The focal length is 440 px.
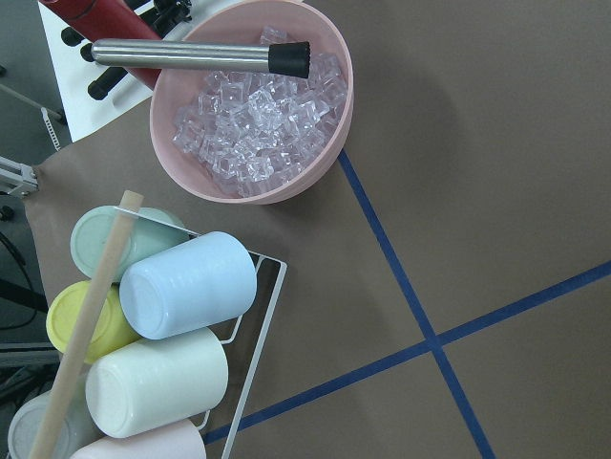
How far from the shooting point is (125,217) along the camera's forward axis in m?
0.31

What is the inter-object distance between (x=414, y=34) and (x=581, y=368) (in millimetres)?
345

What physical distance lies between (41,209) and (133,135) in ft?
0.51

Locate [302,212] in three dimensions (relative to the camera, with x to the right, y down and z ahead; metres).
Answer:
(-0.004, -0.020, 0.454)

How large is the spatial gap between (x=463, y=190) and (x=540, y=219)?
0.07m

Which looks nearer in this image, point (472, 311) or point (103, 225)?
point (103, 225)

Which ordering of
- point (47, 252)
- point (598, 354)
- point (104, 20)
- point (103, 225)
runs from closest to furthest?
point (103, 225) → point (598, 354) → point (104, 20) → point (47, 252)

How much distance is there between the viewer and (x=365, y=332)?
41.0 cm

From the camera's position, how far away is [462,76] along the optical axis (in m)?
0.43

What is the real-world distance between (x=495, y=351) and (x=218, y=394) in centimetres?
23.2

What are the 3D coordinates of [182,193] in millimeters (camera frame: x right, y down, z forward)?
(-140, -44, 504)

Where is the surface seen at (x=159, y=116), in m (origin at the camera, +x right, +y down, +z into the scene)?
(-0.141, -0.111, 0.428)

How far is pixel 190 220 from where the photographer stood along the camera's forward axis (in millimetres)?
493

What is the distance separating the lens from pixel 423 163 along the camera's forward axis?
0.43 meters

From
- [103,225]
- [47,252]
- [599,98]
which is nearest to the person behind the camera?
[103,225]

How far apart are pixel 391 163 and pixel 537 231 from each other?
143 millimetres

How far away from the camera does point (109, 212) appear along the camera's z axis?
32.8 centimetres

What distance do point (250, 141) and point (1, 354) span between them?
111.0cm

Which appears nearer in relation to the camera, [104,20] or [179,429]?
[179,429]

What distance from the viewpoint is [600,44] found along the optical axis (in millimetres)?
398

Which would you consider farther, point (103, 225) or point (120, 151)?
point (120, 151)

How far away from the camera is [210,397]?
13.39 inches

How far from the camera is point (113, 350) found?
0.33 metres
